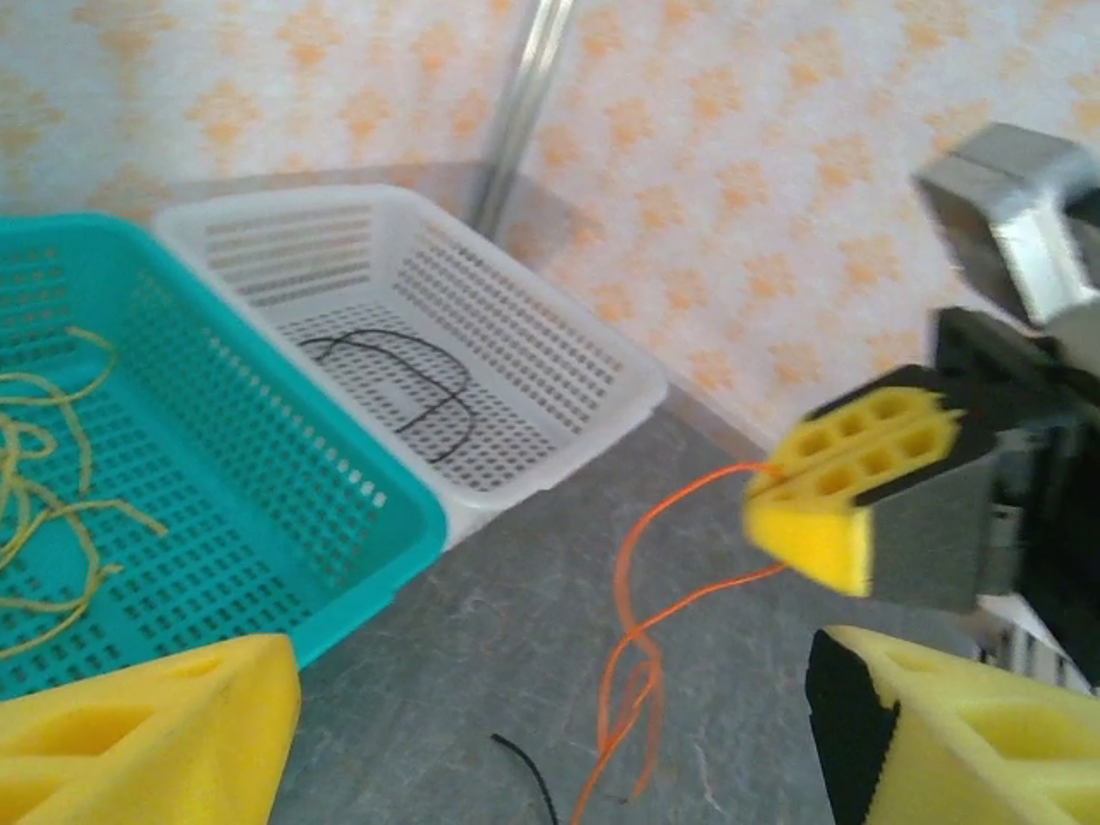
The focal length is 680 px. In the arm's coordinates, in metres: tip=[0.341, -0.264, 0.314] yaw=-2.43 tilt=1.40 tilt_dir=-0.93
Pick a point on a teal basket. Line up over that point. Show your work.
Teal basket: at (299, 525)
Where the gripper would land: below the picture
Offset right in the picture: about -0.067 m
Offset up in the picture: about 0.240 m
Picture right, in the arm's axes = (cos(yaw), sin(yaw)) = (cos(-2.43), sin(-2.43)) = (-0.757, -0.653)
Picture up, in the arm's axes = (-sin(yaw), cos(yaw)) = (0.653, -0.757)
Move = offset right * picture right + offset up * picture up = -0.067 * (-0.757, -0.653) + 0.240 * (0.653, -0.757) = (0.207, -0.138) m
New position = tip + move = (0.341, -0.264) + (0.207, -0.138) = (0.548, -0.402) m
Length of the move = sqrt(0.207^2 + (-0.138)^2) = 0.249 m
Already lined up (within 0.02 m)? 0.249 >= 0.02, so no
